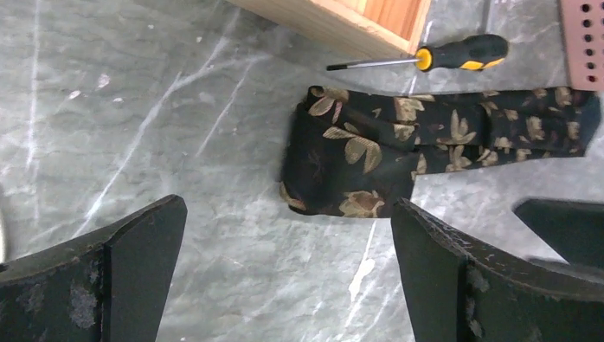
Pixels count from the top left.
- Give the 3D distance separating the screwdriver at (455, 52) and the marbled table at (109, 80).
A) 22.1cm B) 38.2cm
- A)
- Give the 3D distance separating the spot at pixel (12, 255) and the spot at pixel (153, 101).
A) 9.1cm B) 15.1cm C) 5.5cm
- A)
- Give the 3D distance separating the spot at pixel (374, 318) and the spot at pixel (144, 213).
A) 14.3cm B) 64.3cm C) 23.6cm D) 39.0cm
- C)
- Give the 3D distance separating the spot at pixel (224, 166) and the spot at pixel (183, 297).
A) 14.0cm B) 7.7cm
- B)
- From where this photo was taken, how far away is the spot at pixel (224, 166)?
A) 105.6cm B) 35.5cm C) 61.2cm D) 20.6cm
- D)
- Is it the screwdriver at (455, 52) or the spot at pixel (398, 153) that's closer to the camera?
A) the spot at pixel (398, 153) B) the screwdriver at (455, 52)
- A)
